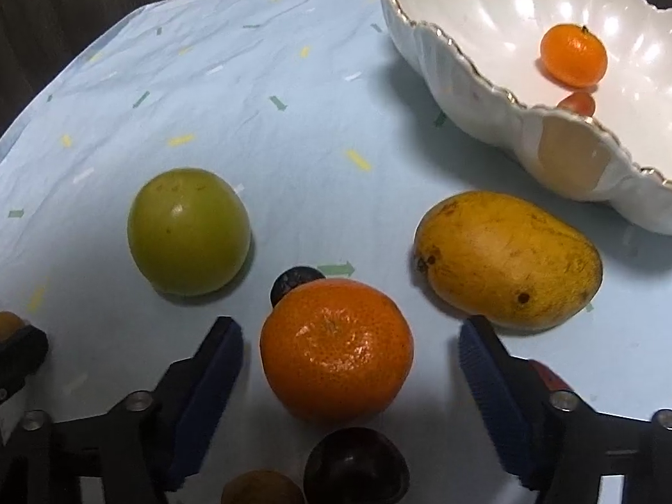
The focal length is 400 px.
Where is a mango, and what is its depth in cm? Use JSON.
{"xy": [508, 260], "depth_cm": 11.9}
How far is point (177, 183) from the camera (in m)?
0.129
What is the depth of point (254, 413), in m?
0.118
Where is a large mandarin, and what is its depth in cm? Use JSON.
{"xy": [336, 348], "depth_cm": 10.1}
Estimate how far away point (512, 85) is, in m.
0.224
